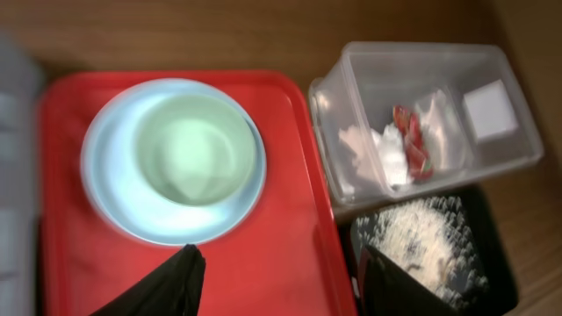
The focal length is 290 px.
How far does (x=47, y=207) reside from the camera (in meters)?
0.262

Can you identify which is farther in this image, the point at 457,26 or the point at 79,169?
the point at 457,26

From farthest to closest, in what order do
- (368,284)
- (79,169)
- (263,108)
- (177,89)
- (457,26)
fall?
(457,26)
(263,108)
(177,89)
(79,169)
(368,284)

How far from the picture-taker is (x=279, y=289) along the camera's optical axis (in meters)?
0.328

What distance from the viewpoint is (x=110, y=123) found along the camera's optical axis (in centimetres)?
30.2

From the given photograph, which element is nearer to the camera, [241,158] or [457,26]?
[241,158]

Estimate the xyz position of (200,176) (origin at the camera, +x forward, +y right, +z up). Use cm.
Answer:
(32.3, -9.2, -2.1)

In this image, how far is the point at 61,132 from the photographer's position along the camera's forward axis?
11.34 inches

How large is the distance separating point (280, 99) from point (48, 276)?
0.312 meters

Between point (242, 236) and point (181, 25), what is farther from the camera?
point (181, 25)

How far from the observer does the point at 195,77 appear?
0.348 meters

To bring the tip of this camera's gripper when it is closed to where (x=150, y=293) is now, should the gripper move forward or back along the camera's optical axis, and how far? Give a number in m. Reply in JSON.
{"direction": "back", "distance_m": 0.033}

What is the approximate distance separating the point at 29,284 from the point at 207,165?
0.597 feet

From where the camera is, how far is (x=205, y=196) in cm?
31.7

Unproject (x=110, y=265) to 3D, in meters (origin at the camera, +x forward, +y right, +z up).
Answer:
(0.275, -0.167, -0.104)

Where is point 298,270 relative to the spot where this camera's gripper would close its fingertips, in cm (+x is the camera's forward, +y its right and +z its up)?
(24.6, 2.1, -10.1)

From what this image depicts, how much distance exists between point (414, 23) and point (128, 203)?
0.579m

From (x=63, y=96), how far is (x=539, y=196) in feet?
2.593

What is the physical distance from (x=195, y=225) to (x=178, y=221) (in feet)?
0.058

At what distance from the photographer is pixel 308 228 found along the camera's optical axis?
36.0 cm

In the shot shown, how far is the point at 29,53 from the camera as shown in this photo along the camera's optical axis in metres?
0.298

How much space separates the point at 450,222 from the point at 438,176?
3.11 inches

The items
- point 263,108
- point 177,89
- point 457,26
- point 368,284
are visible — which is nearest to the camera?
point 368,284

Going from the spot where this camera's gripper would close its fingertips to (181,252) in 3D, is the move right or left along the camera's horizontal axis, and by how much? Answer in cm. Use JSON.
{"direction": "left", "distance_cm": 2.9}

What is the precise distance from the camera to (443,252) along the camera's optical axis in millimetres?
427

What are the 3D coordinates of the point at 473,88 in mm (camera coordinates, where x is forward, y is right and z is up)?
(483, 329, 121)

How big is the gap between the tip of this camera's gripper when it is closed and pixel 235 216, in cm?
23.1
